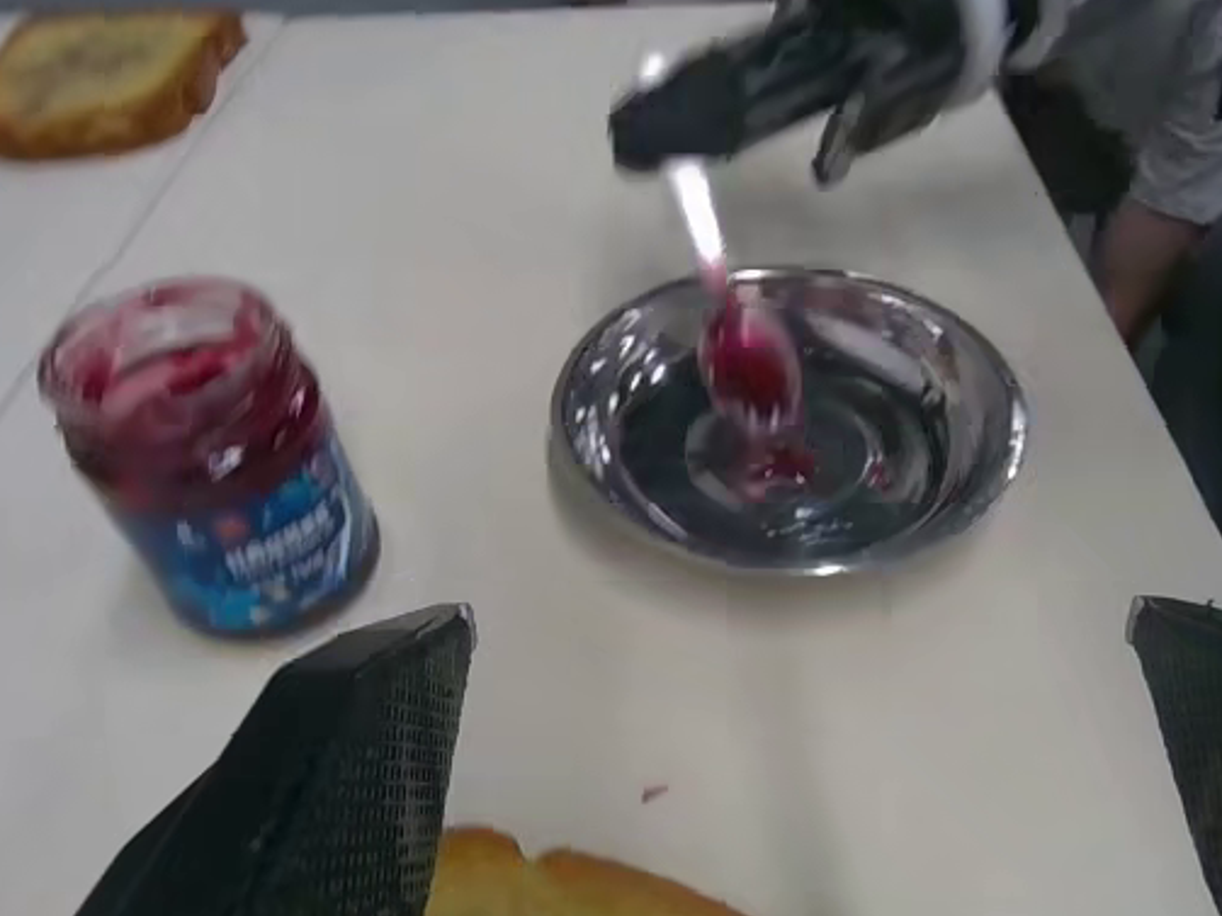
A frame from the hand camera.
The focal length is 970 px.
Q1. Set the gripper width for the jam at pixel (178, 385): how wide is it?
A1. 5.3cm.

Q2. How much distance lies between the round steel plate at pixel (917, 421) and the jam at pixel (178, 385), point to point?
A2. 20.5cm.

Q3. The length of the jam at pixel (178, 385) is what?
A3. 9.1cm.

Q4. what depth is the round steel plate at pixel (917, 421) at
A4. 30.7cm.

